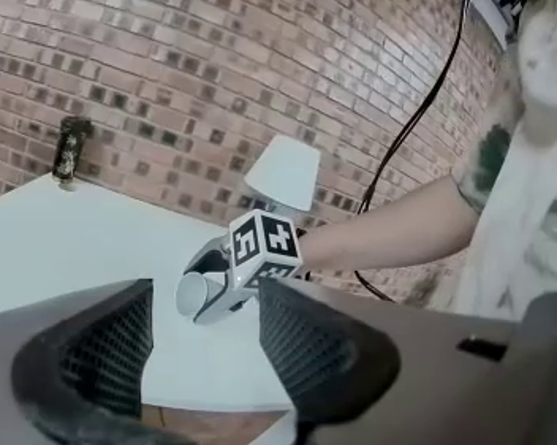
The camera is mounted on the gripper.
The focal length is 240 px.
The range from the camera to the spot at pixel 7,144 is 43.8 cm.
The distance from the camera to the spot at pixel 54,94 comes out to 45.6 cm.
The vector from the spot at pixel 201,308 to the spot at pixel 54,94 has a length of 78.1 cm.
The estimated distance from the spot at pixel 274,384 to the spot at pixel 358,3 is 121.7 cm.
The spot at pixel 268,197 appears at a camera distance of 67.8 cm.
By my estimate, the spot at pixel 274,384 is 37.3 cm from the camera.
Between the spot at pixel 242,19 and the spot at pixel 201,308, the one that comes first in depth is the spot at pixel 201,308.
